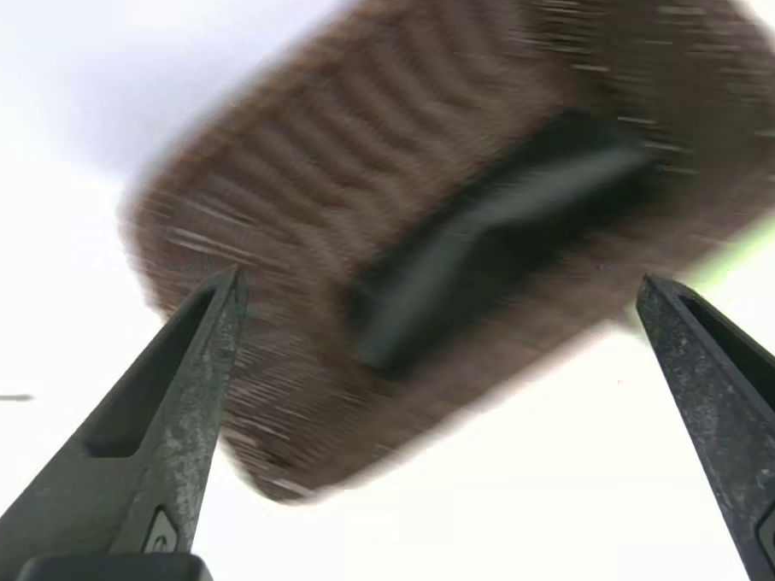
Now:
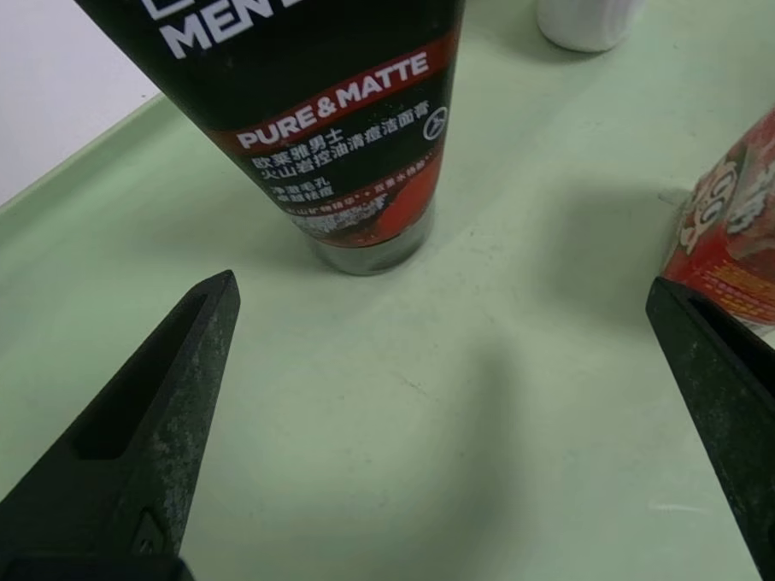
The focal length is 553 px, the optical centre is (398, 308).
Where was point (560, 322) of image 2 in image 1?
out of view
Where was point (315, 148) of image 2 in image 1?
out of view
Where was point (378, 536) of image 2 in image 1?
out of view
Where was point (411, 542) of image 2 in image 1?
out of view
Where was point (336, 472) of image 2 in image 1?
out of view
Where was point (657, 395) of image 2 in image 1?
out of view
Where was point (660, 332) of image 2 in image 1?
on the gripper
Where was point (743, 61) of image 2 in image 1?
out of view
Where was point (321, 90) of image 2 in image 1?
out of view
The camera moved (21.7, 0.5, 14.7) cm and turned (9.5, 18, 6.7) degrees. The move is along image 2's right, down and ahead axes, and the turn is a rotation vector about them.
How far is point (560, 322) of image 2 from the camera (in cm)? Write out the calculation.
Same point in image 1: out of view, so can't triangulate
Estimated depth ~ 18.4 cm
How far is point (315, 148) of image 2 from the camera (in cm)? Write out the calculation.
Same point in image 1: out of view, so can't triangulate
Estimated depth ~ 12.6 cm
